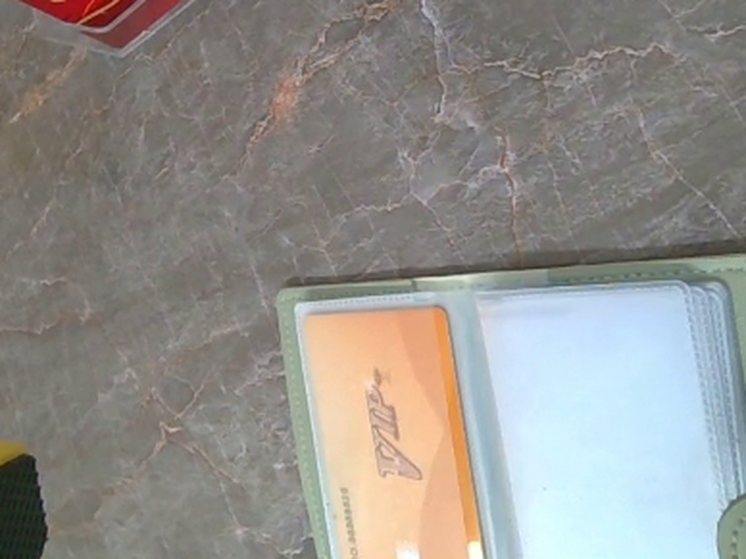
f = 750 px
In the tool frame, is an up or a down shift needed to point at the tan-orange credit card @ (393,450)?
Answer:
down
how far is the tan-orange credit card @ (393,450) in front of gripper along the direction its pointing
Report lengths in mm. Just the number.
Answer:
99
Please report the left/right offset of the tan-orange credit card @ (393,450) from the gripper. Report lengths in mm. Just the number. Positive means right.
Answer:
-5
